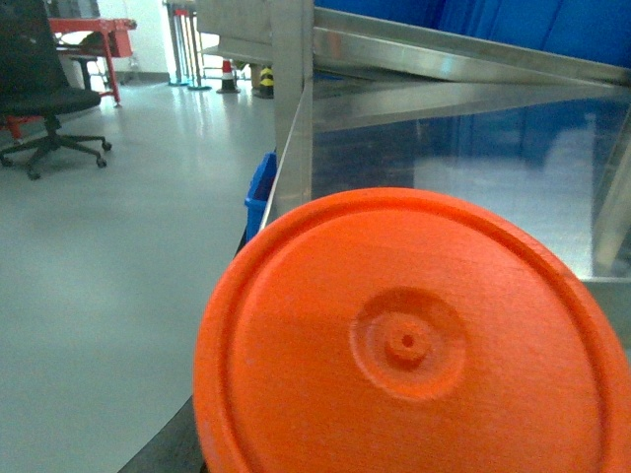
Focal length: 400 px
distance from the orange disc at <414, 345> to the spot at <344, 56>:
63.2 centimetres.
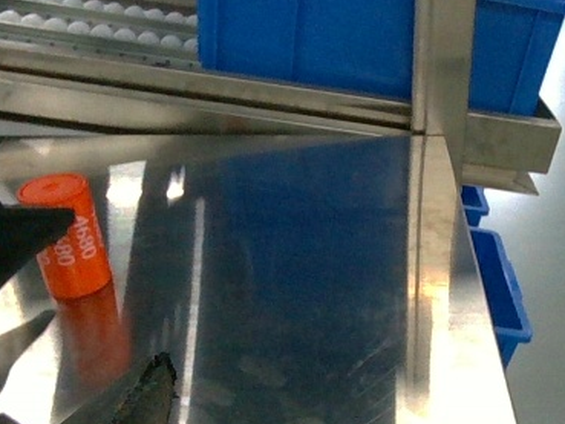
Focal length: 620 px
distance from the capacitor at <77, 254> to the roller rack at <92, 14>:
75.5 centimetres.
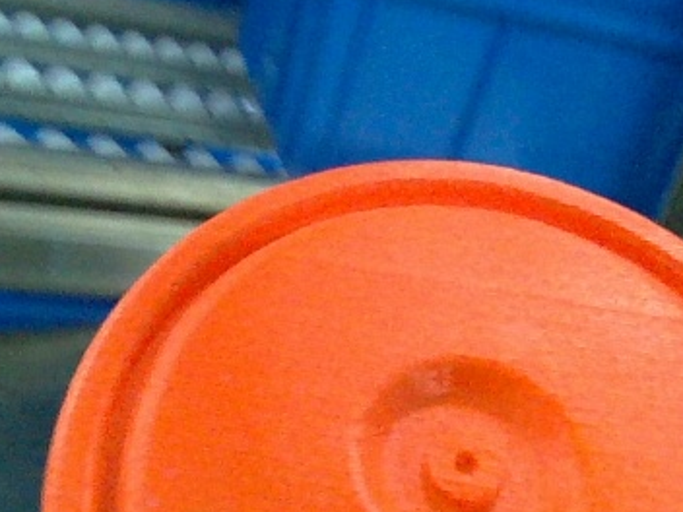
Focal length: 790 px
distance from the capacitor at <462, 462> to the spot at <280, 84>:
57.2 centimetres.
